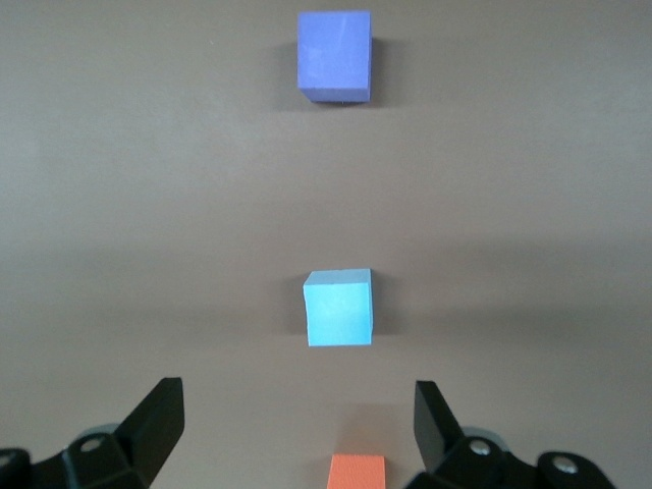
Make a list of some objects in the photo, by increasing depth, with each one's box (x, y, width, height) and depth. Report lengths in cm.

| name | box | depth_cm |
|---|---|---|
| light blue cube | [297, 11, 75, 92] | 32.6 |
| light blue cube | [304, 269, 69, 77] | 36.2 |

